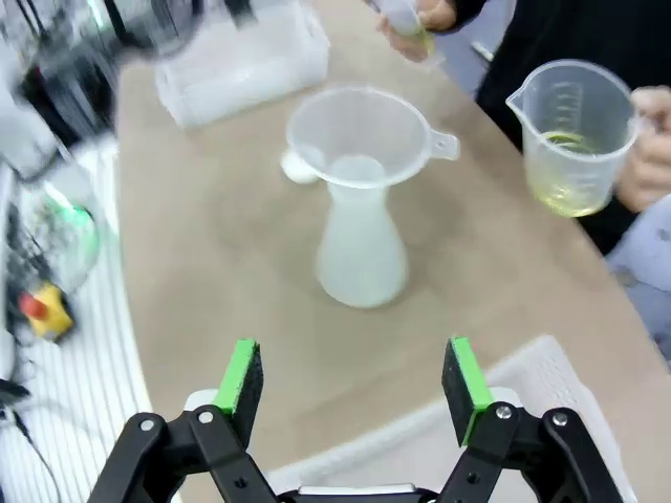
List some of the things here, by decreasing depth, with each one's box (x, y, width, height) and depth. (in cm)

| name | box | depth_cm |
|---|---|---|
| clear plastic container | [18, 151, 89, 145] | 67.1 |
| white plastic tray | [156, 1, 174, 126] | 66.6 |
| white plastic tray | [268, 336, 368, 167] | 34.4 |
| translucent plastic funnel | [287, 87, 172, 102] | 28.3 |

